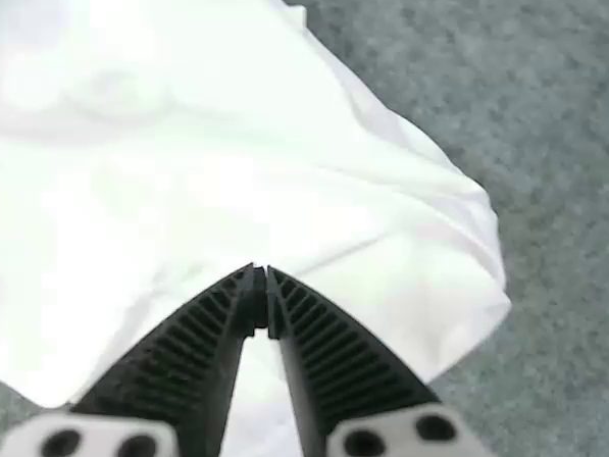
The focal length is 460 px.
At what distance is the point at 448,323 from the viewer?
0.175 meters

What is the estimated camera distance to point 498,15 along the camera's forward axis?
15.3cm

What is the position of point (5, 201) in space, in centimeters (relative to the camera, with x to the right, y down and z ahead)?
(-10.2, -0.9, 15.6)

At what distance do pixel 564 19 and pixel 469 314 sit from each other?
0.107m

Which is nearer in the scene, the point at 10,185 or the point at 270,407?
the point at 10,185

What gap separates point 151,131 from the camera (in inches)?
5.93

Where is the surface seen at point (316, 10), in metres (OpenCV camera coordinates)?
(0.004, -0.071, 0.150)

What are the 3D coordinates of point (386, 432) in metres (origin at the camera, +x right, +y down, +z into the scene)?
(0.013, 0.032, 0.075)

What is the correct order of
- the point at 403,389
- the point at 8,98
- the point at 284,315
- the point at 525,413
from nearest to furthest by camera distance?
the point at 403,389 → the point at 284,315 → the point at 8,98 → the point at 525,413

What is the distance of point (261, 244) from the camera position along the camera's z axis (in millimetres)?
163

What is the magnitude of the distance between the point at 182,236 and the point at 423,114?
0.094 m

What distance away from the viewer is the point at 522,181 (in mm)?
172

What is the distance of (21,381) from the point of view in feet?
0.580

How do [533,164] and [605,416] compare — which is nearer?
[533,164]

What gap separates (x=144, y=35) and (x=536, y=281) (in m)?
0.169

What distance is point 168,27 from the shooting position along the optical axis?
14.5 cm

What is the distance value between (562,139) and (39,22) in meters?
0.180

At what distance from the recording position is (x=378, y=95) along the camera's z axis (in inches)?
6.22

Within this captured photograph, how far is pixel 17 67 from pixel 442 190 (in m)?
0.144

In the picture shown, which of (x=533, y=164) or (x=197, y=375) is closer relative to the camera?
(x=197, y=375)

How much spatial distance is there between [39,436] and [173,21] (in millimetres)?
122

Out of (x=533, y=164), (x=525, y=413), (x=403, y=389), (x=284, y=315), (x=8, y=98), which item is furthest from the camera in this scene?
(x=525, y=413)

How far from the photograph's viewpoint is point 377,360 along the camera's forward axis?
94 mm
